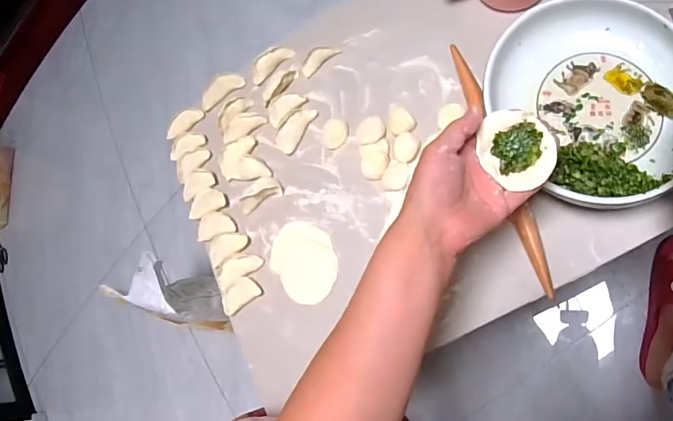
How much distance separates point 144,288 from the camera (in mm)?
817

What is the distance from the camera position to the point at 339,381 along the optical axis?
1.134 ft

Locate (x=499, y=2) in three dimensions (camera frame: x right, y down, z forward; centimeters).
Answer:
(18.8, -26.6, 55.2)

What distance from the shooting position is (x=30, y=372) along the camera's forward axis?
144.9 centimetres

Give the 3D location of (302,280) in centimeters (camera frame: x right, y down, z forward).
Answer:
(-4.2, 8.4, 59.9)

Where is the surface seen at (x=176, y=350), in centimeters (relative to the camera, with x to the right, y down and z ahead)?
(-39.3, 31.6, 110.4)

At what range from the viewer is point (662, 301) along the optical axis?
652mm

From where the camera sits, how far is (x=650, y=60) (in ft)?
1.528

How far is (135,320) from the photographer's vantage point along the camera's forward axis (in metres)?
1.168

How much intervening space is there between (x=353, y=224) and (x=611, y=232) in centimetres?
29.2

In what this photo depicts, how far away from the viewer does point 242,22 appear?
1.284 meters

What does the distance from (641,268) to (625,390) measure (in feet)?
0.710

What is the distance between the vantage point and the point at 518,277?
1.595 ft

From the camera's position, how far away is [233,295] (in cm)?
62.9

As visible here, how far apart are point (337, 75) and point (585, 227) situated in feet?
1.213
